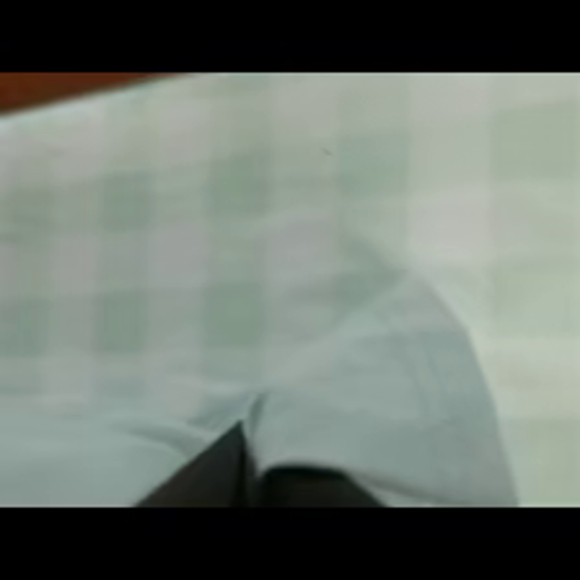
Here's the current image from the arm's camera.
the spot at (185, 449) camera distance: 36.5 centimetres.
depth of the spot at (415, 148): 32.7 centimetres.
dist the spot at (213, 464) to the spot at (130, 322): 24.3 centimetres.
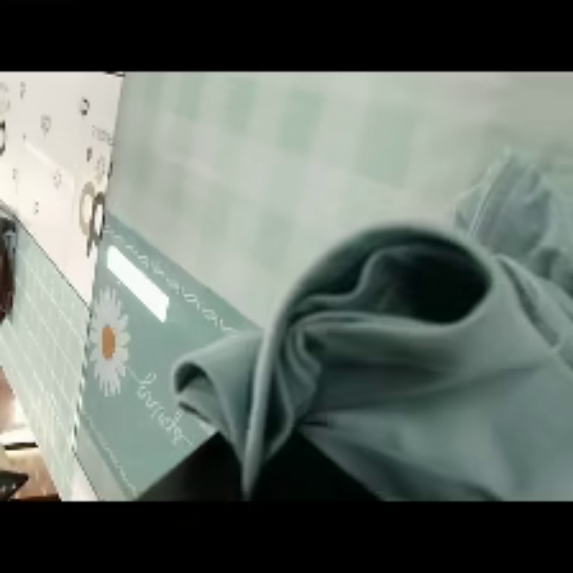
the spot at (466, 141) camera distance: 26.9 centimetres.
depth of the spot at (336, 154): 33.5 centimetres.
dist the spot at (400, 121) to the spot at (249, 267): 14.2 centimetres.
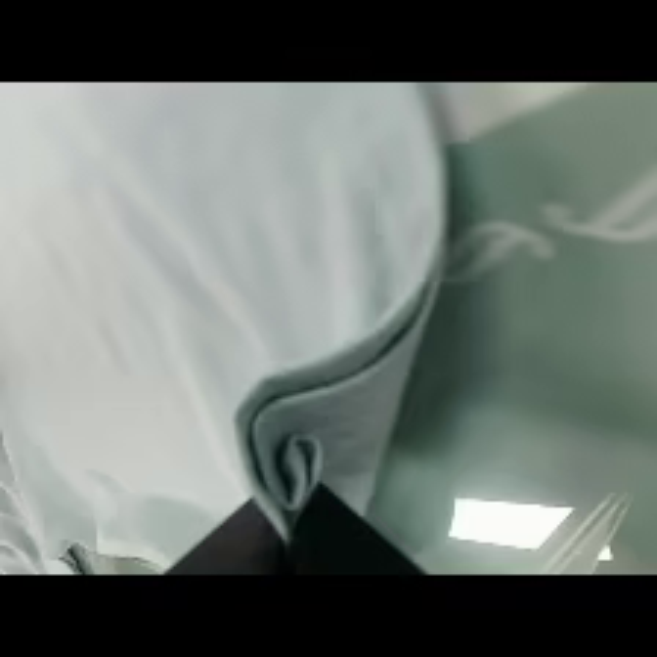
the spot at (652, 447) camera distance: 13.8 centimetres.
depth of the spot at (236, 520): 15.9 centimetres.
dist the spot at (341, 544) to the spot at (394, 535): 7.5 centimetres.
